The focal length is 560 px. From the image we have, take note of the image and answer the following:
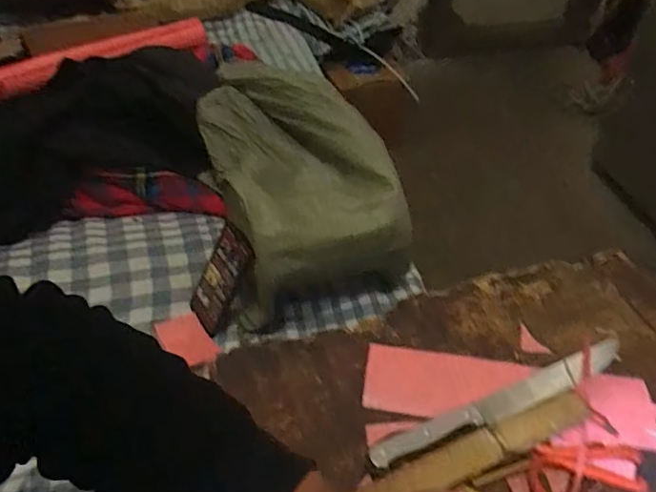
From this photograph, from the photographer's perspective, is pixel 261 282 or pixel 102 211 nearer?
pixel 261 282

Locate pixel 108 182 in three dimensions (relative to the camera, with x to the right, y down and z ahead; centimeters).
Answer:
(-41.9, -12.1, 106.5)

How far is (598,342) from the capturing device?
0.573 m

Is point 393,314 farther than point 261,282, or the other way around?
point 261,282

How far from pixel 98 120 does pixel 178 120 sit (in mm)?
190

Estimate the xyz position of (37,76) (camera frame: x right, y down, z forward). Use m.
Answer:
(-0.622, -0.362, 1.201)

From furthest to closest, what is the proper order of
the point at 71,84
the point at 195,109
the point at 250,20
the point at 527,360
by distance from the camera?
the point at 250,20, the point at 71,84, the point at 195,109, the point at 527,360

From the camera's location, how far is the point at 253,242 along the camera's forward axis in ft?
2.506

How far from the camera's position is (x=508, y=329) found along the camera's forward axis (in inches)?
23.25

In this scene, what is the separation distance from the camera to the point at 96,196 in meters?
1.060

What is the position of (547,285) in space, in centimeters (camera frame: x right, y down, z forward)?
(24.9, 4.5, 63.2)

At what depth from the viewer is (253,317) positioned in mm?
841

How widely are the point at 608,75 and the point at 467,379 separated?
1.967m

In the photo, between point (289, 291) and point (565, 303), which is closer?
point (565, 303)

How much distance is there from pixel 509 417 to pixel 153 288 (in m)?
0.608

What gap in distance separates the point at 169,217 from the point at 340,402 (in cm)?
60.8

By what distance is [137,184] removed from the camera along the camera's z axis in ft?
3.376

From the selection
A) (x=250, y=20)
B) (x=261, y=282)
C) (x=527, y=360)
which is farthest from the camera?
(x=250, y=20)

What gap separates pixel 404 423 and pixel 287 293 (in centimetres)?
34.7

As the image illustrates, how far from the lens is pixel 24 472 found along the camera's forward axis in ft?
1.237

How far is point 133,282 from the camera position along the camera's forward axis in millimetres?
919

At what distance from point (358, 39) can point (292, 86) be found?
1.060 meters

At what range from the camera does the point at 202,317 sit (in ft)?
2.816
